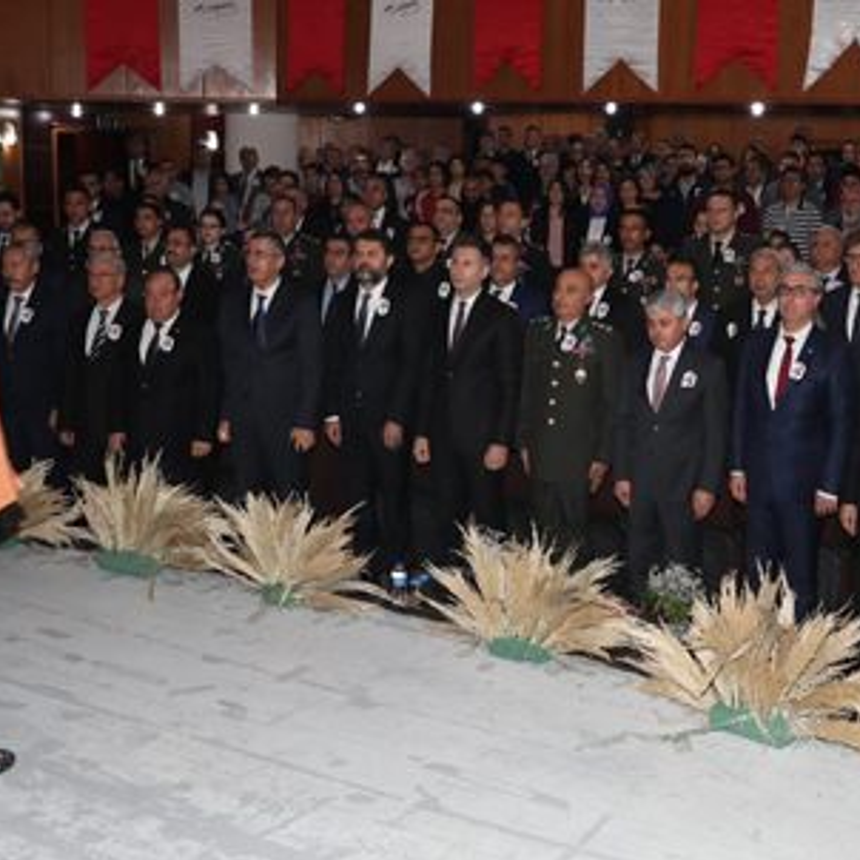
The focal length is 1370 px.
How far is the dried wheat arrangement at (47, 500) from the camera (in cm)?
432.6
